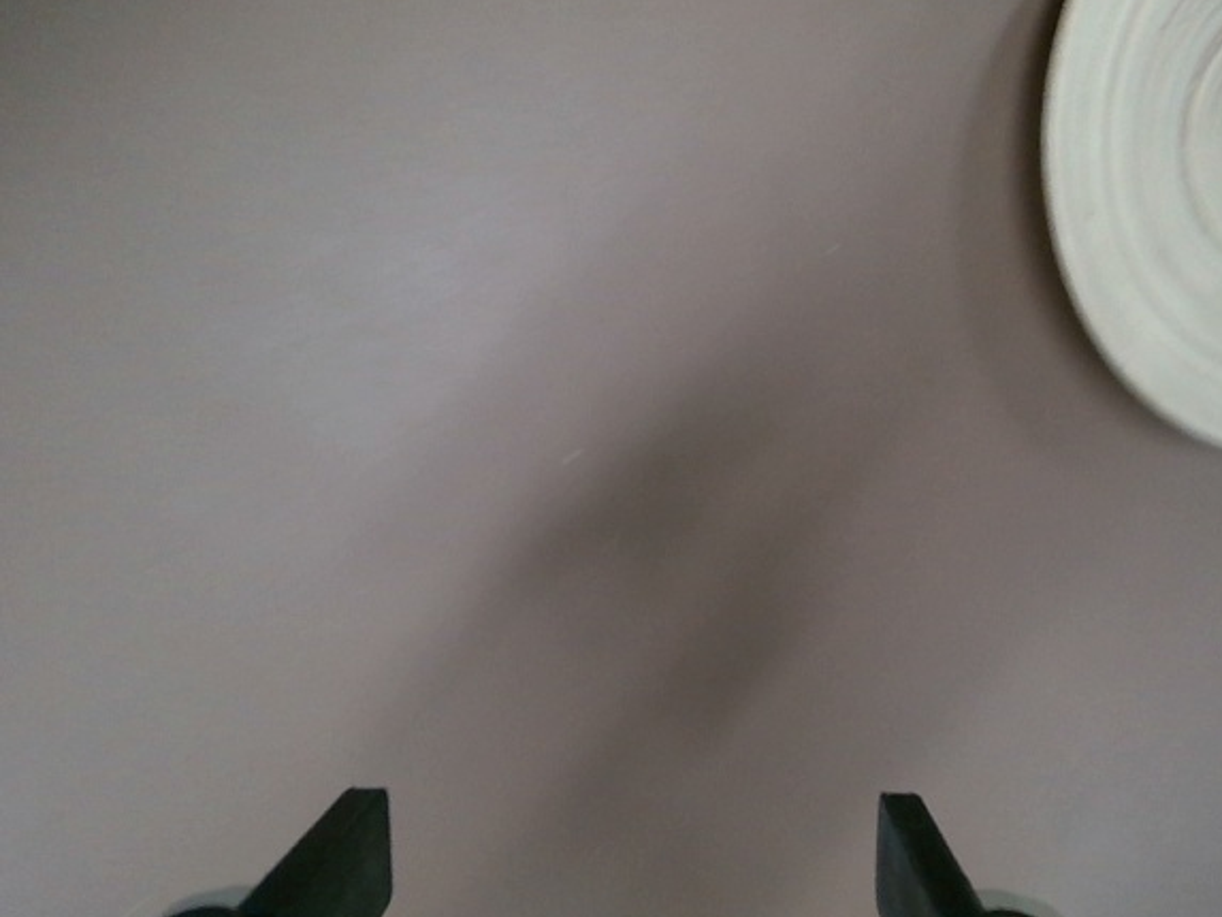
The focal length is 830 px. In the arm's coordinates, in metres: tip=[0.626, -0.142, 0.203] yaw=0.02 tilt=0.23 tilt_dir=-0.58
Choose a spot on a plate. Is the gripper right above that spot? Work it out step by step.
Plate: pixel (1201, 120)
Going straight down, the gripper lands at: (577, 541)
Offset right in the image ≈ 0.280 m
Offset up in the image ≈ 0.177 m
Image right, in the arm's axes = (cos(yaw), sin(yaw)) = (cos(0.02), sin(0.02)) = (1.000, 0.020)
Image up, in the arm's axes = (-sin(yaw), cos(yaw)) = (-0.020, 1.000)
Move = offset right × image right + offset up × image up = 0.280 × (1.000, 0.020) + 0.177 × (-0.020, 1.000) = (0.276, 0.183) m
Target = tip + move = (0.626, -0.142) + (0.276, 0.183) = (0.902, 0.041) m
Length of the move = √(0.276² + 0.183²) = 0.331 m
Lined up (within 0.02 m)? 0.331 ≥ 0.02, so no
